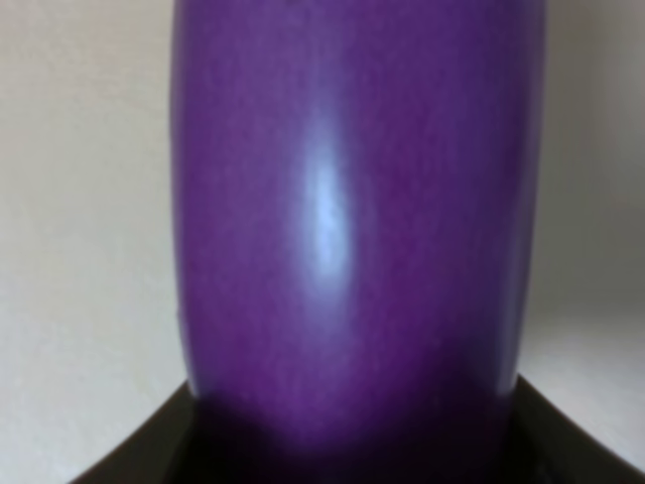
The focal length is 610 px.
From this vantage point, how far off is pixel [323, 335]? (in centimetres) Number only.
7.4
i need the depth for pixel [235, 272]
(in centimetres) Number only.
7.7
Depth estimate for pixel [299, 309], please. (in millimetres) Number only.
74
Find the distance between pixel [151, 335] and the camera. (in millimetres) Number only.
226
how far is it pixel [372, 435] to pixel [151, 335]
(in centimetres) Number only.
16.5
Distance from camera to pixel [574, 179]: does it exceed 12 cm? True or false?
true
